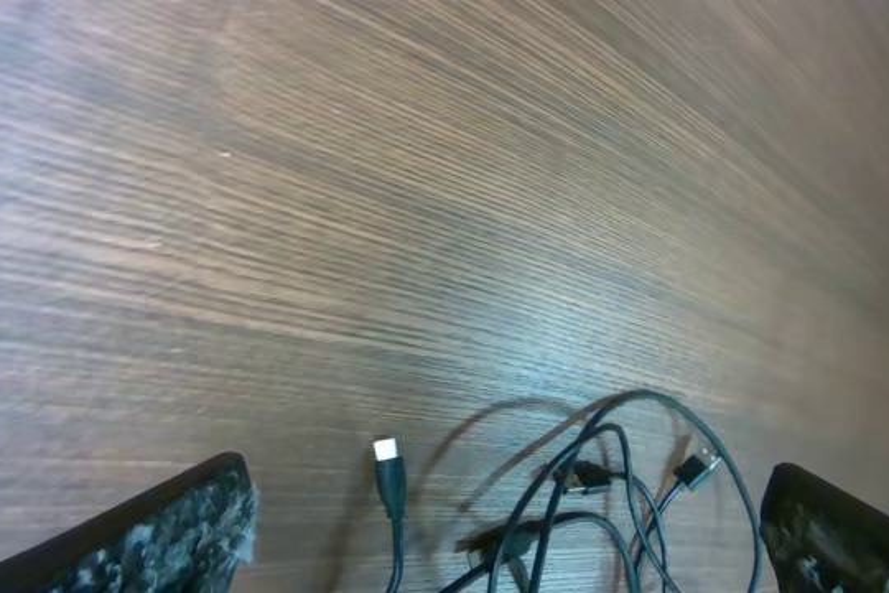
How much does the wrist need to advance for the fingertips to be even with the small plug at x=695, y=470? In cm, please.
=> Roughly 16.2 centimeters
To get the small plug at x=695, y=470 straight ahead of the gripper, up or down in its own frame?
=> Down
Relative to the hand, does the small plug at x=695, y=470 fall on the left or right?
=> Right
